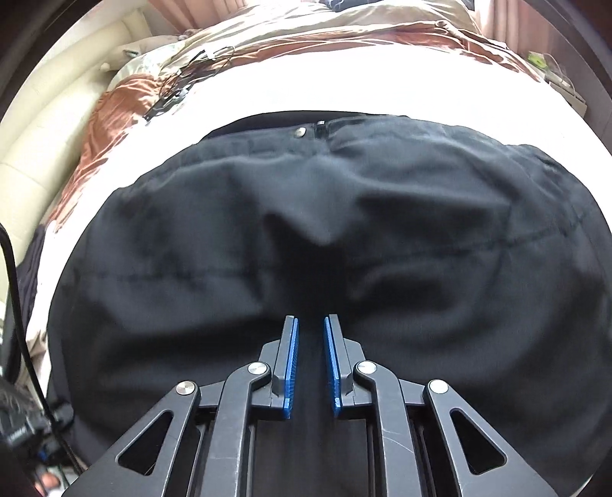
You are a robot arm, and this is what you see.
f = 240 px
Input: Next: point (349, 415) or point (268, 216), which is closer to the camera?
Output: point (349, 415)
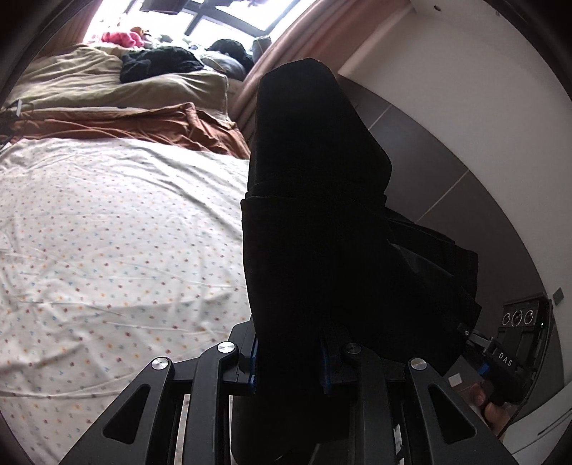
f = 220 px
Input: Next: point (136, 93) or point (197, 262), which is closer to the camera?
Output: point (197, 262)
